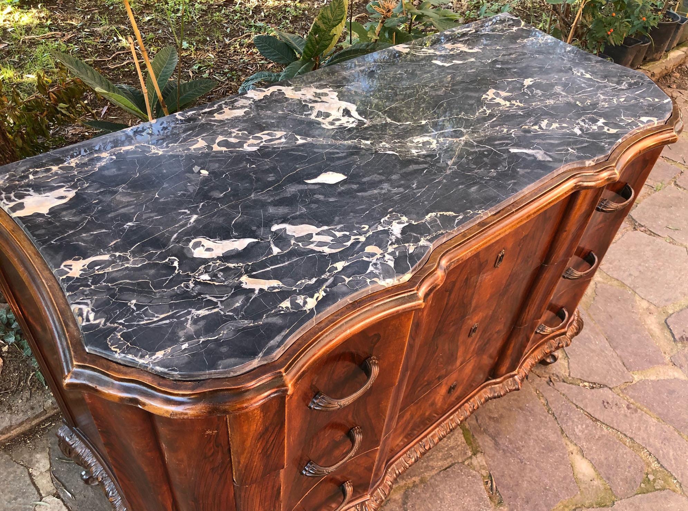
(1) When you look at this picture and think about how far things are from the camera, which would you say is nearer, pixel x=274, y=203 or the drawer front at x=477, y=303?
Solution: Pixel x=274, y=203.
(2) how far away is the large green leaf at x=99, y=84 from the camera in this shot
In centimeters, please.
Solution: 157.2 centimeters.
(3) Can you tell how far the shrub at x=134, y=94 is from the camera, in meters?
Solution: 1.687 meters.
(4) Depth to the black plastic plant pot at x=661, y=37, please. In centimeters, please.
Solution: 301.8 centimeters.
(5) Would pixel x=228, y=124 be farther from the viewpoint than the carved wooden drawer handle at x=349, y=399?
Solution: Yes.
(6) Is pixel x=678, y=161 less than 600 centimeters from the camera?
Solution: Yes.
